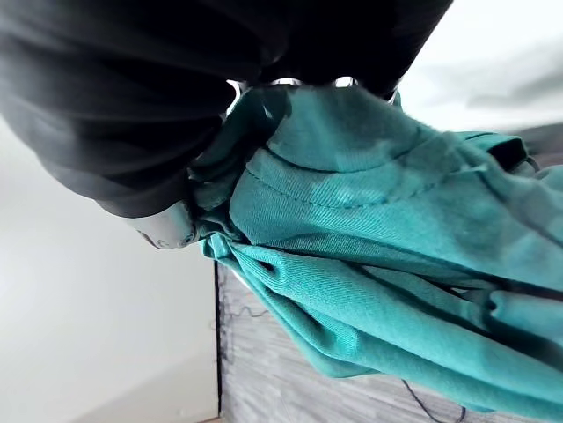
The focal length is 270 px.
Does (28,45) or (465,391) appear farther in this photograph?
(465,391)

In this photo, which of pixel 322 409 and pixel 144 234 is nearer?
pixel 144 234

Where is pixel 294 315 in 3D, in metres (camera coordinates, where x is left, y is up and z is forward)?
(-0.007, -0.031, 0.091)

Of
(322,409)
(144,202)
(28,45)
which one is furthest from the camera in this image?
(322,409)

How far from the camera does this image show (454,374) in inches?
2.81

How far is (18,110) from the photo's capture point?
4.6cm

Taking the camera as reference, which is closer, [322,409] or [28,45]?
[28,45]

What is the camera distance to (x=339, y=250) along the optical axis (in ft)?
0.248

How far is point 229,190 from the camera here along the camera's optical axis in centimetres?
7.8

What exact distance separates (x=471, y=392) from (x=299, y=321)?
0.050 m

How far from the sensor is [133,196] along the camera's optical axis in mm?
59

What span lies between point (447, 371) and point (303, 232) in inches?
2.13

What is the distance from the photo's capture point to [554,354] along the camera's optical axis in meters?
0.060

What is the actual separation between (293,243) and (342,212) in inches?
0.70

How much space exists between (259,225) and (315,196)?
19 mm

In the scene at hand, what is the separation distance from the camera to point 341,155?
0.217ft

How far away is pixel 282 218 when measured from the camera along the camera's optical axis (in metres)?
0.074

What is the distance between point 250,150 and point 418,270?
0.057 meters

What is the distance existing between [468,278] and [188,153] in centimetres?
7.7

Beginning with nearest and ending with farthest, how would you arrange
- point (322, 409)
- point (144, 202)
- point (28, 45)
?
point (28, 45)
point (144, 202)
point (322, 409)

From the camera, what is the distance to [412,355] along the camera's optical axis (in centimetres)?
7.7

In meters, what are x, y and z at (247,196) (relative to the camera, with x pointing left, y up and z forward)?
(0.008, 0.008, 0.076)

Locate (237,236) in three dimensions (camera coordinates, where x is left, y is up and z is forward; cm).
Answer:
(1.2, -0.4, 8.6)
